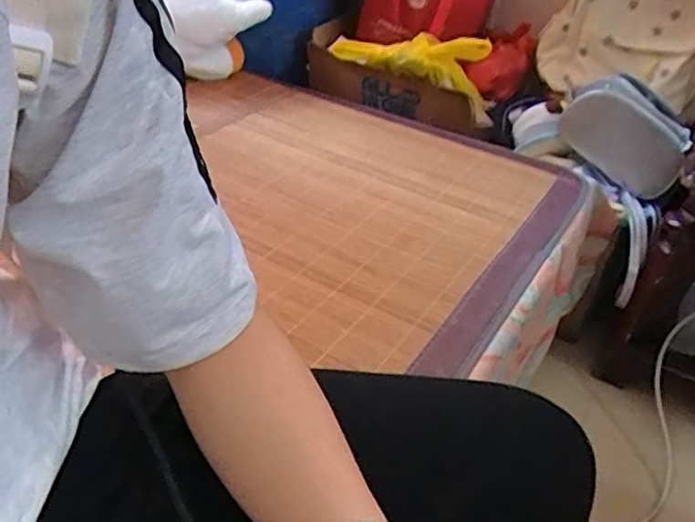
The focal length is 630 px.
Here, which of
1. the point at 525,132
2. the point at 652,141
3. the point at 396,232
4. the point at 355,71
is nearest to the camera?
the point at 396,232

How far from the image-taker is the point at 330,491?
32.5cm

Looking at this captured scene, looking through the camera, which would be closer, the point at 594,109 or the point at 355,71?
the point at 594,109

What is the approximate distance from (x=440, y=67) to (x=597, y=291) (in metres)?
0.47

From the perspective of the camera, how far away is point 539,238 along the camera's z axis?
2.839ft

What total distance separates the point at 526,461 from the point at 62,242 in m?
0.34

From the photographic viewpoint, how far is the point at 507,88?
49.10 inches

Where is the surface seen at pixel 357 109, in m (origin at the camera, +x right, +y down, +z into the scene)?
(0.019, -0.282, 1.178)

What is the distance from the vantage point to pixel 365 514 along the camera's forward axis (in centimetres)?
31.6

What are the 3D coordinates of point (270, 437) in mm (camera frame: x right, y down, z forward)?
(-43, 98, 350)

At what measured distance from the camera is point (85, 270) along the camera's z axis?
11.74 inches

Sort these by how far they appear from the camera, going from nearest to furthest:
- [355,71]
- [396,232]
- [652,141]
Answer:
[396,232], [652,141], [355,71]

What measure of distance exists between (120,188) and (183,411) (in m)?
0.15

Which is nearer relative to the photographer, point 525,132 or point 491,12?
point 525,132

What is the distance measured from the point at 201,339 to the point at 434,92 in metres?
0.86

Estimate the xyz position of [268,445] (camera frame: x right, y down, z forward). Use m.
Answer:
(-0.043, 0.102, 0.349)

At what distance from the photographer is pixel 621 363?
105.4cm

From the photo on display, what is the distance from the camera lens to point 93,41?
0.25 m

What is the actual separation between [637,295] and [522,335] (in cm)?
39.7

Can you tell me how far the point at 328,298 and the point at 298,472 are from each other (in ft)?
1.34

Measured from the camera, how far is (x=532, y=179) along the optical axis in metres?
0.96

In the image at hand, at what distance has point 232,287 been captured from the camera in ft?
1.16

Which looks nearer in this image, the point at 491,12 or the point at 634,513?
the point at 634,513
